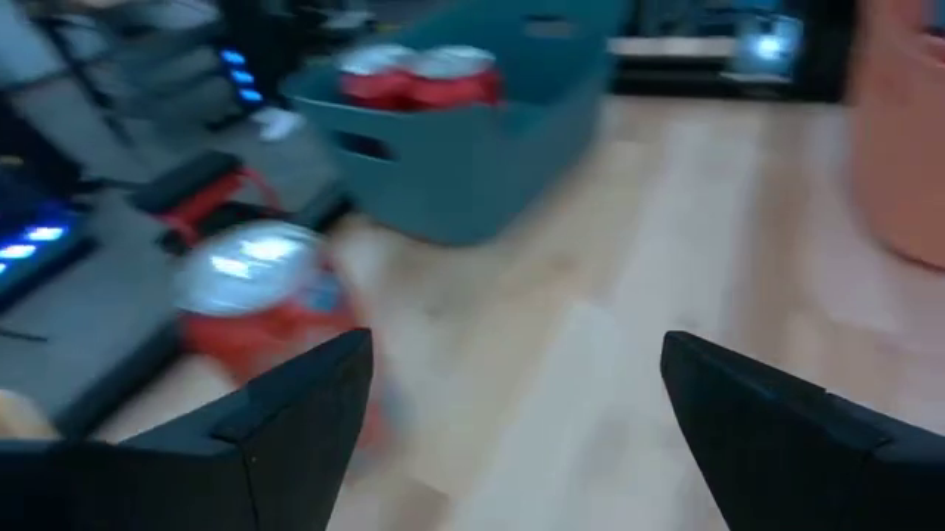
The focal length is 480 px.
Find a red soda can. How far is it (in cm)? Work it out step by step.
Position in the image: (263, 300)
Endpoints: (183, 332), (330, 260)
Size in pixels = sqrt((330 - 183)^2 + (332 - 260)^2) = 164 px
Real size ≈ 6.3 cm
Depth = focal length * real size / size in pixels = 480 * 6.3 / 164 = 18.4 cm
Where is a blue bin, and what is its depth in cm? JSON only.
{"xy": [458, 164], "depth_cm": 32.0}
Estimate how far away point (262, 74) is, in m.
3.521
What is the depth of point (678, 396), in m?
0.100
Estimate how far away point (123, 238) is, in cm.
251.3
